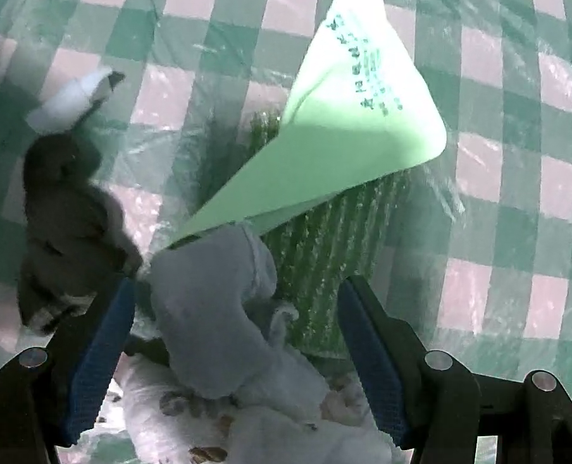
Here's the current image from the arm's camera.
- what is distance of point (246,439) to the camera
A rough figure will do.
- 12 cm
- Kindly provide the distance between point (47,81) and point (85,164). A rough figure will do.
- 6 cm
- Find the depth of point (509,306). A rough figure will do.
- 19 cm
- which one is more distant point (47,81) or point (43,454)
- point (47,81)
- From the camera, how far is point (85,164)? A rough figure will do.
- 18 cm
- please estimate depth for point (493,167)
A rough figure will do.
- 19 cm
- Depth estimate for point (121,446), please. A rough figure will do.
- 15 cm
